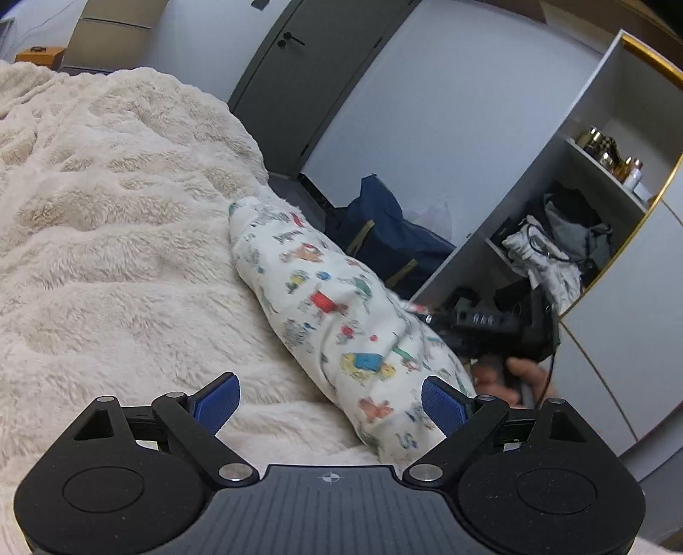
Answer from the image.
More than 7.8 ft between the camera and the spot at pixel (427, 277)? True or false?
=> False
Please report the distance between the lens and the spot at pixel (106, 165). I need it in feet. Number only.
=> 0.9
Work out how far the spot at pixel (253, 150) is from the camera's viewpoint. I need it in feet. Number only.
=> 2.1
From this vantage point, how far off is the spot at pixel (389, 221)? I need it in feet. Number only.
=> 4.5
